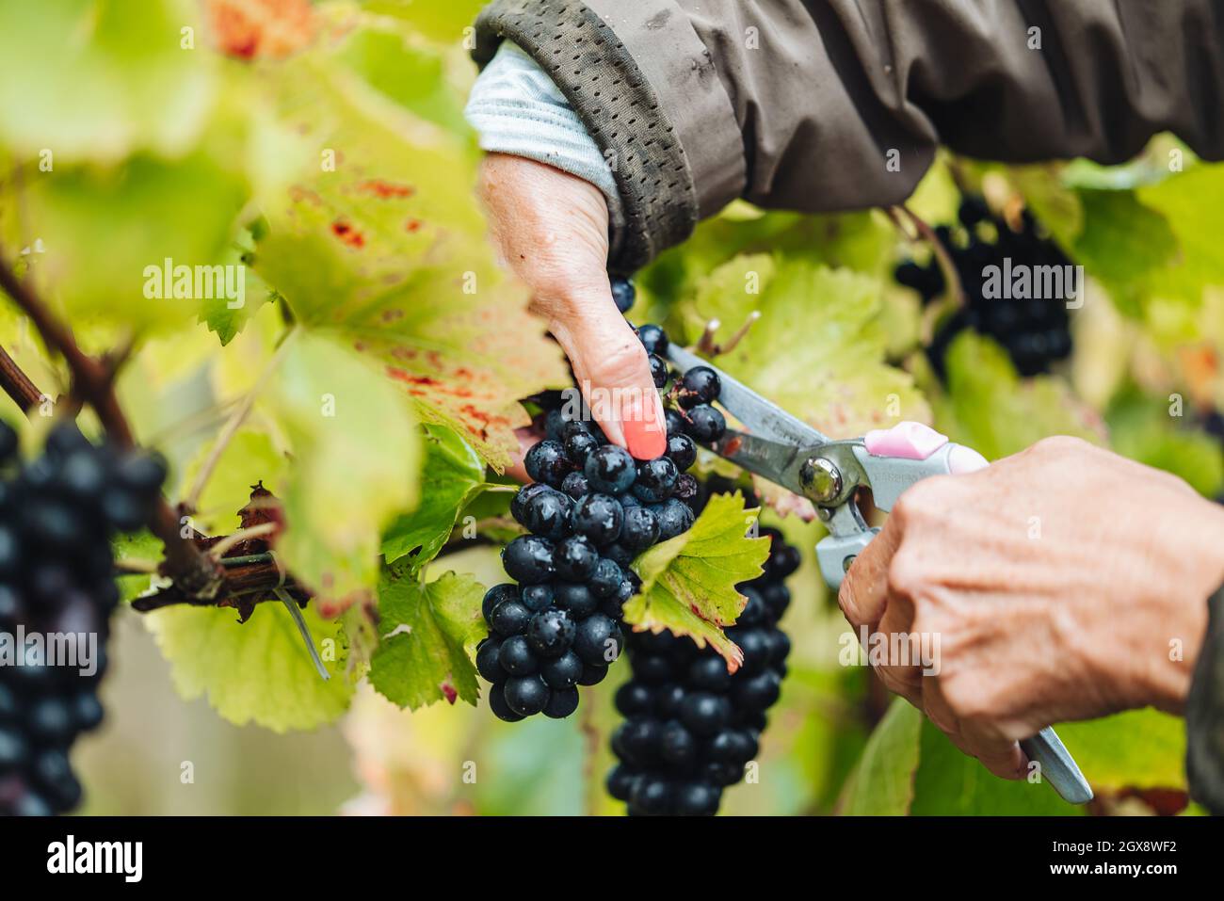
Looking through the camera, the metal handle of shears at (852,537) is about 52.6 cm away.
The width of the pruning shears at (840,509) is 5.3 cm.
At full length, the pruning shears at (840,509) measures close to 20.4 cm.
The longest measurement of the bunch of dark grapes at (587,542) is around 12.8 cm.
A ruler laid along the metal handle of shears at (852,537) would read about 13.4 cm.
